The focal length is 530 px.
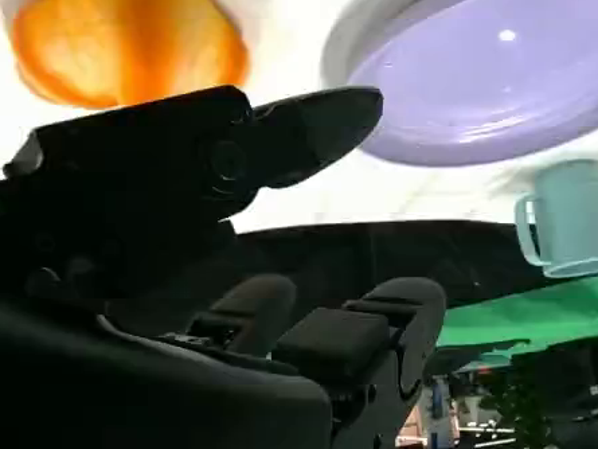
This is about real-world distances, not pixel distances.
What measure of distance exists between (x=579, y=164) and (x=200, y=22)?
37.3cm

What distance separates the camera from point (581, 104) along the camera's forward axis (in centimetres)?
33.8

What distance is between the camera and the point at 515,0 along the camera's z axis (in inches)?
10.29

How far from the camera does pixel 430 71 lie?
0.316 meters

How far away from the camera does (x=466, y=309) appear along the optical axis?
0.946 metres

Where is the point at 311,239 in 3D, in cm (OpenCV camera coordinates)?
(2.3, 2.9, 93.6)

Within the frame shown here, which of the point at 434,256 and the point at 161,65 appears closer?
the point at 161,65

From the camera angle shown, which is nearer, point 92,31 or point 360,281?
point 92,31

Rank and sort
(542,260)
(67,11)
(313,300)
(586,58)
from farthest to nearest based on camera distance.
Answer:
(313,300)
(542,260)
(586,58)
(67,11)

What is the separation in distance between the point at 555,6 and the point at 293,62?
5.56 inches

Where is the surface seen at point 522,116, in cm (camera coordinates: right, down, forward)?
(15.5, -7.5, 36.0)

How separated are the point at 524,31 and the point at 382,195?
0.242 meters

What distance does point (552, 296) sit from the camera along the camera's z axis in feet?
3.192

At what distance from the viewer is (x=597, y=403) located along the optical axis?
6.654ft

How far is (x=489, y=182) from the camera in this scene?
1.644ft

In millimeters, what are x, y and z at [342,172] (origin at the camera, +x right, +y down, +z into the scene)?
(37, -43, 453)

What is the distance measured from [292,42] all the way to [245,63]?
0.028 meters

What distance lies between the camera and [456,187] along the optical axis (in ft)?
1.670

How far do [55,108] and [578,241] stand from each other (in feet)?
1.357

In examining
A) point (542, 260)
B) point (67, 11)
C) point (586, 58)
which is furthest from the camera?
point (542, 260)

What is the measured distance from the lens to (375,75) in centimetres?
31.0

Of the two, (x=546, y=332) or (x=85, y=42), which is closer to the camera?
(x=85, y=42)
